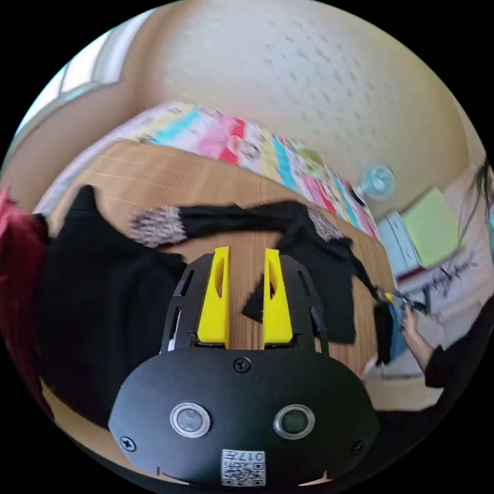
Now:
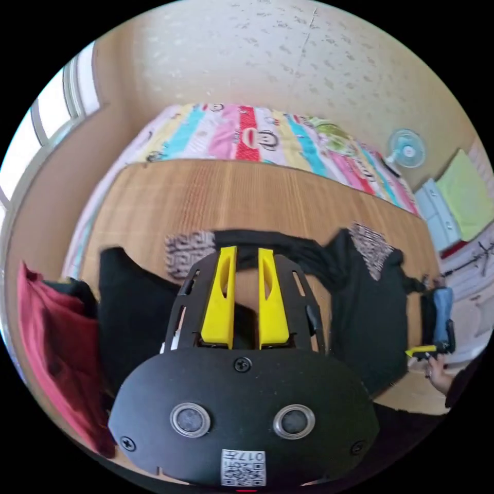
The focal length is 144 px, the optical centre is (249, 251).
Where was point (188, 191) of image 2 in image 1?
[167, 173]
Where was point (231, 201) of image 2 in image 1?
[203, 189]
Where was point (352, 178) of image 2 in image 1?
[318, 197]
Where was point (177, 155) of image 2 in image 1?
[166, 143]
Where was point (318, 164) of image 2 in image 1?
[289, 180]
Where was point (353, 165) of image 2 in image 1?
[321, 188]
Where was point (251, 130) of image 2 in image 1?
[237, 140]
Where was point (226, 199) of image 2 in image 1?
[199, 187]
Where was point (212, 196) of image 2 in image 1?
[188, 182]
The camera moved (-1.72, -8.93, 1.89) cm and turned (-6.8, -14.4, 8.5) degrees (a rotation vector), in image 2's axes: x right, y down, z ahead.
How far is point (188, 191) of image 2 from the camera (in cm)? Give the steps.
Match in image 1: (167, 173)
Lens distortion: too large to triangulate
Depth by eye ≈ 43.2 cm
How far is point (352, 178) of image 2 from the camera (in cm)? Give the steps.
Match in image 1: (318, 197)
Lens distortion: too large to triangulate
Depth by eye ≈ 61.4 cm
